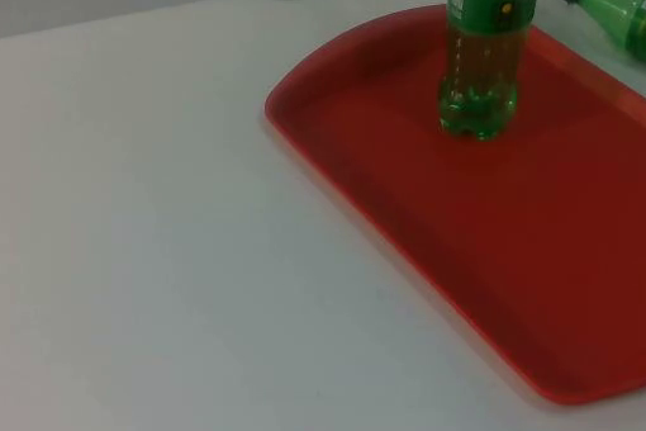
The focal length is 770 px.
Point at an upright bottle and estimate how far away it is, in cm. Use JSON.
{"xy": [480, 48], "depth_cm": 54.3}
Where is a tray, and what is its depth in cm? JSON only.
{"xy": [608, 251], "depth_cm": 53.0}
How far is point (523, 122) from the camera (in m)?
0.62
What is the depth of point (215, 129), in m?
0.61
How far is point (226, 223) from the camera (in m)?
0.55
